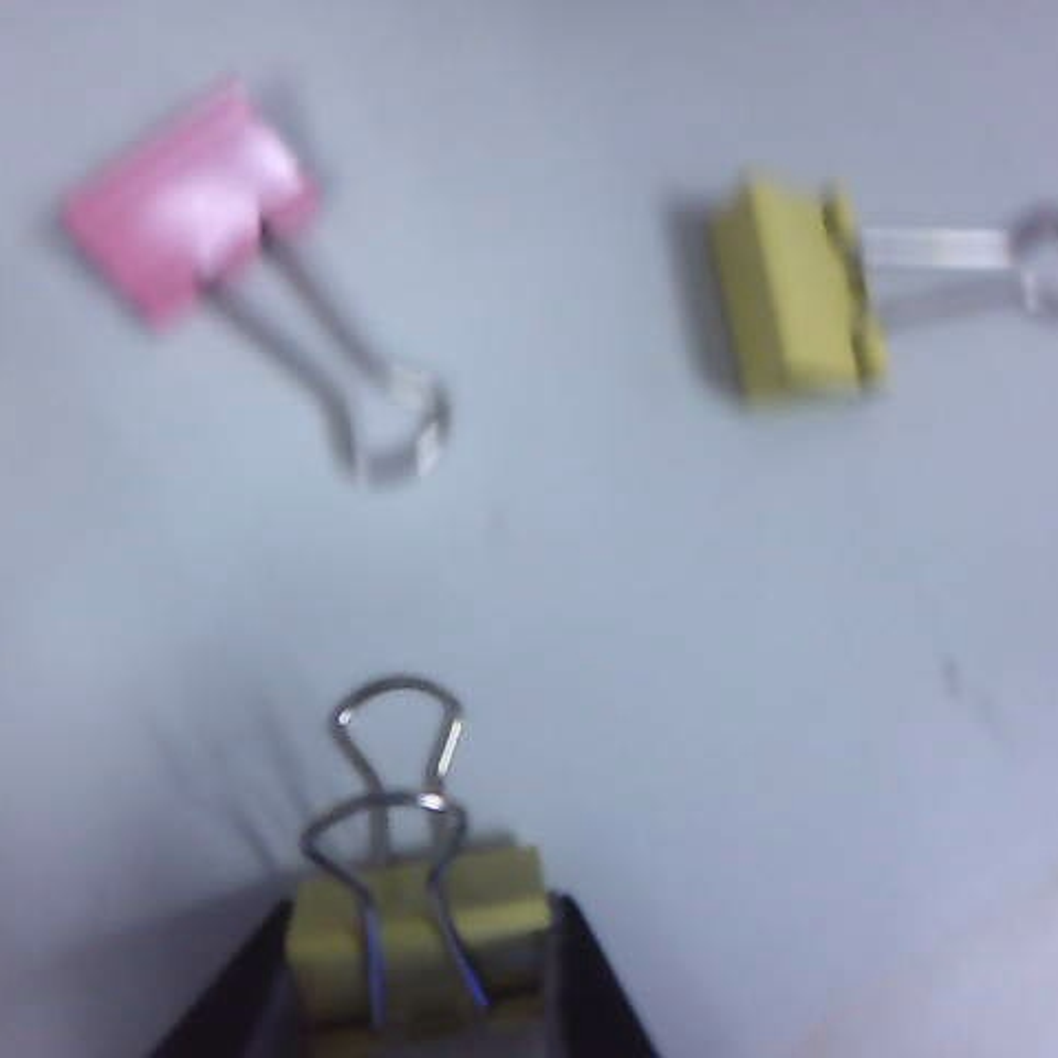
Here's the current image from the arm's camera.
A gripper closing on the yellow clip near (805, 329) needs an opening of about 0.6 in.
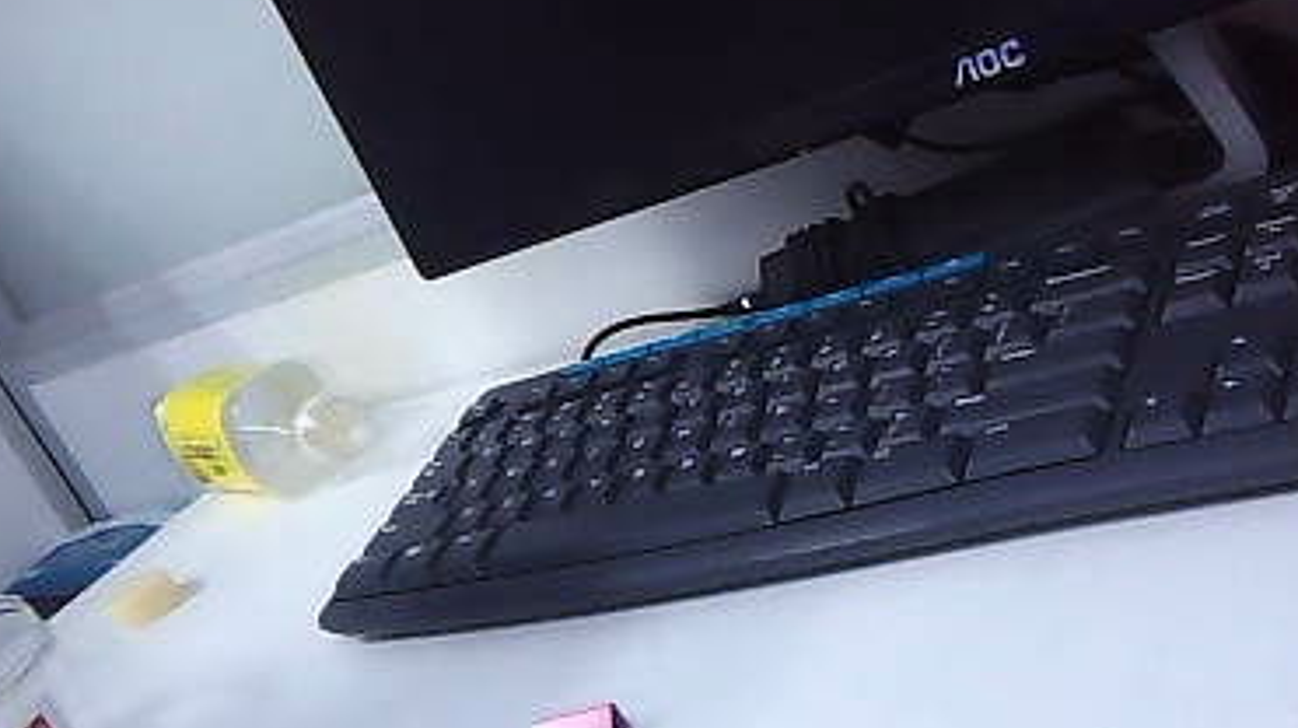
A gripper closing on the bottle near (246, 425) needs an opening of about 2.3 in.
